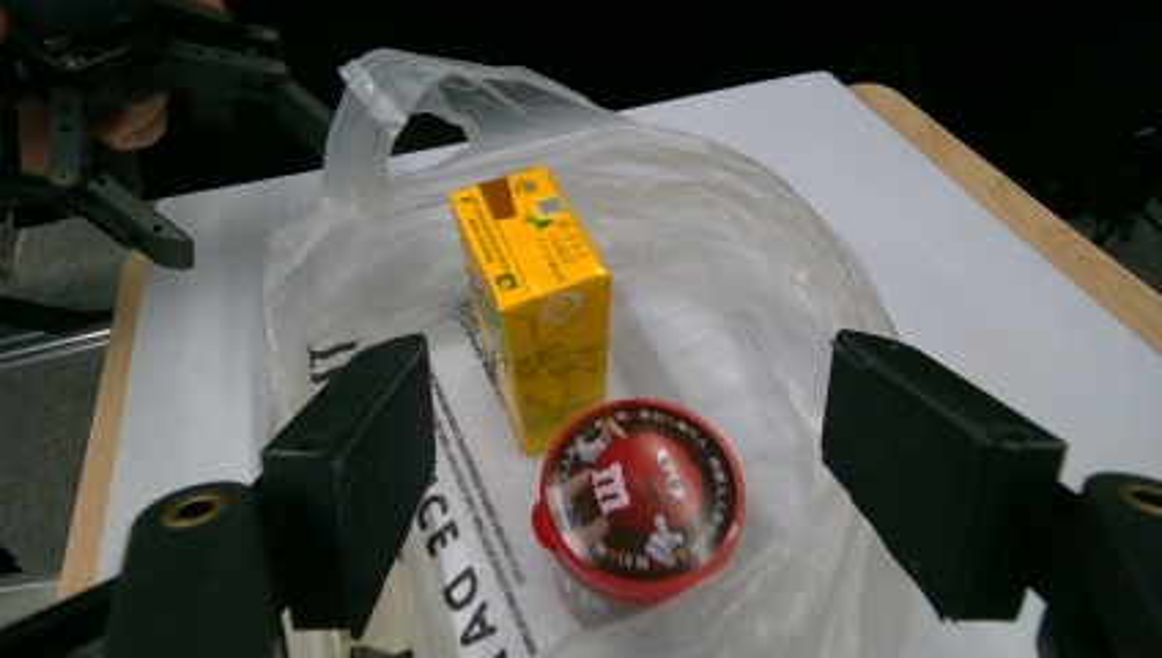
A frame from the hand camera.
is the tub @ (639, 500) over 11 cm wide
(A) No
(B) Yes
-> A
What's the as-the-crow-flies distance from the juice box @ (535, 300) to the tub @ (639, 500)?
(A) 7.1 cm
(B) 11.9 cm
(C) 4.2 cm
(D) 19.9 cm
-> A
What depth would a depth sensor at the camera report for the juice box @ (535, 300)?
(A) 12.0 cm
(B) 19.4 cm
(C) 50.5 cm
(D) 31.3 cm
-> B
